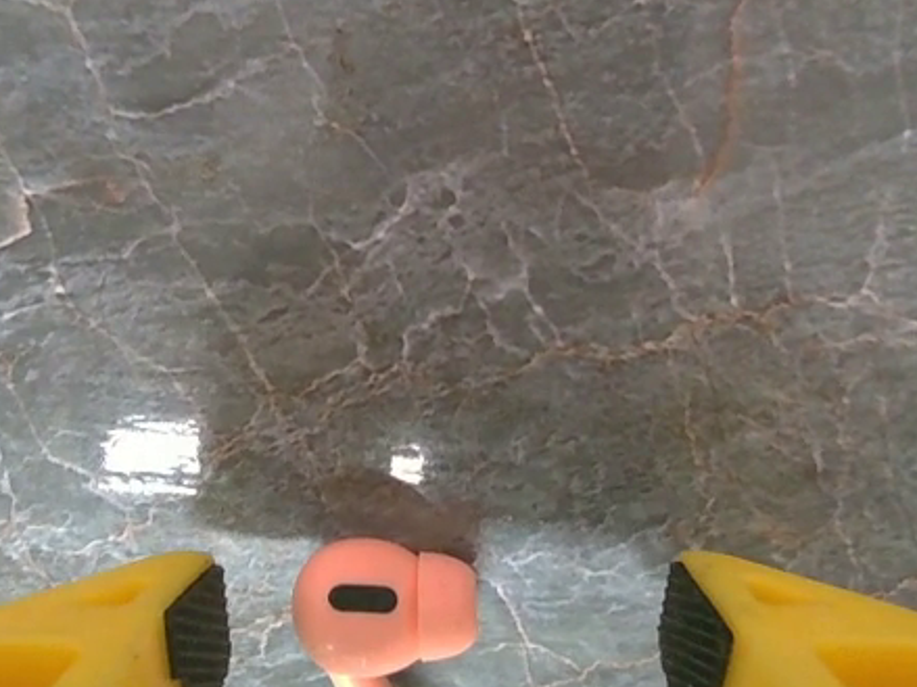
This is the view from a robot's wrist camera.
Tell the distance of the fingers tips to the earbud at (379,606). about 0.008 m
